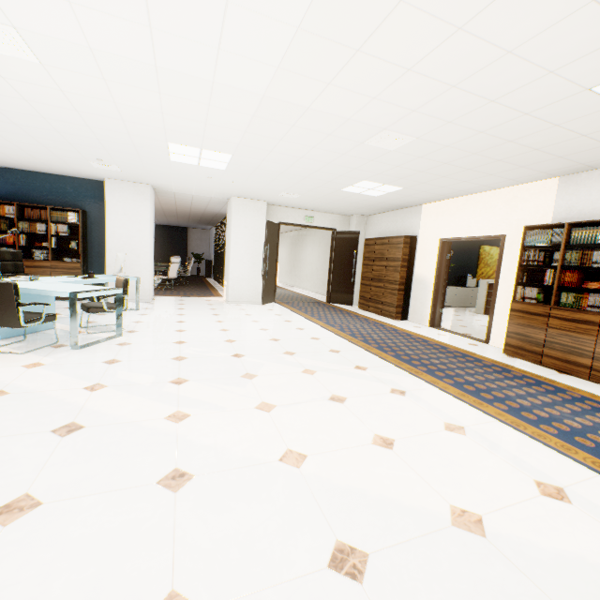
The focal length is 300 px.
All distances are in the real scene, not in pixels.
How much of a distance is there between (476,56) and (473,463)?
10.0 ft

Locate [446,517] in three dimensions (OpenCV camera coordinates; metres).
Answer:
(0.82, 1.21, 1.67)

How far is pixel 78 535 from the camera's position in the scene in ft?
4.62

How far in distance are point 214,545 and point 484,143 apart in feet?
15.9

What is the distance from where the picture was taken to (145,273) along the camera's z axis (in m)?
7.84

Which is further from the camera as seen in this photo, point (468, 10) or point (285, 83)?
point (285, 83)

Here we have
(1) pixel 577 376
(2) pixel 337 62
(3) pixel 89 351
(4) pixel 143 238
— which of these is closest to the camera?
(2) pixel 337 62

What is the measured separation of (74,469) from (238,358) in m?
2.29

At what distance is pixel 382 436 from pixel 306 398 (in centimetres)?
84

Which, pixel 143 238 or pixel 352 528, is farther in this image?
pixel 143 238

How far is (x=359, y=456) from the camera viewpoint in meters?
2.15

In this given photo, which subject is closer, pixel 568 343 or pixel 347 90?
pixel 347 90

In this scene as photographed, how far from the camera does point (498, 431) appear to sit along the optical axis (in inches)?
103

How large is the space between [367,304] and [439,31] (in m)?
7.31

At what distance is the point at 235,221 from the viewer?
333 inches

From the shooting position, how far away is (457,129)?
3.51m

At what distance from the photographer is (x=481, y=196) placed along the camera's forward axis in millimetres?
6125

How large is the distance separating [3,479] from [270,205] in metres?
8.44

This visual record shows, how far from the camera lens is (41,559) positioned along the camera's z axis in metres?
1.29

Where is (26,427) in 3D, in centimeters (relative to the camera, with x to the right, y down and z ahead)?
(-200, 94, 220)

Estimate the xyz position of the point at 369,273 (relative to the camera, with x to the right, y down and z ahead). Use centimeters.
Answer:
(209, -80, 898)

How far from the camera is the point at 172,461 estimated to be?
195 cm

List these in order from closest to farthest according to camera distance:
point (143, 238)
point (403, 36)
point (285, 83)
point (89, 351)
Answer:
point (403, 36) → point (285, 83) → point (89, 351) → point (143, 238)
